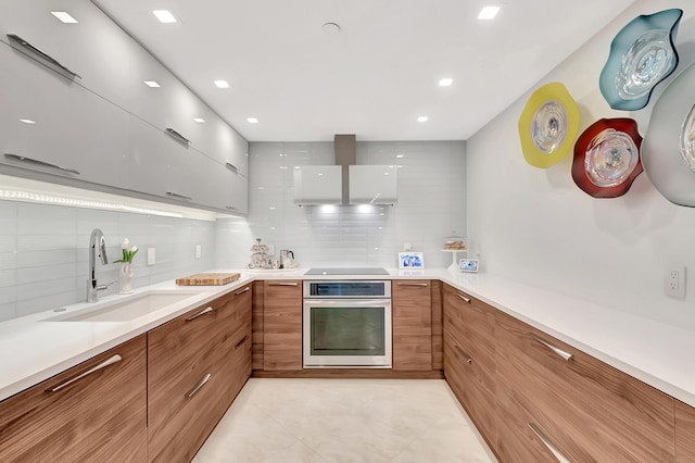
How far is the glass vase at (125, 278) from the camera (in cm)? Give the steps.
Endpoints: (125, 262), (125, 293)
Physical size ≈ 19.8 cm
Size in the image = 293 − 262 = 31 px
Focal length ≈ 320 px
Distance = focal length × physical size / size in the image = 320 × 19.8 / 31 = 204.4 cm
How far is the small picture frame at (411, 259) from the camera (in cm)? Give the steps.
Endpoints: (398, 260), (423, 260)
Physical size ≈ 27.6 cm
Size in the image = 423 − 398 = 25 px
Distance = focal length × physical size / size in the image = 320 × 27.6 / 25 = 353.3 cm
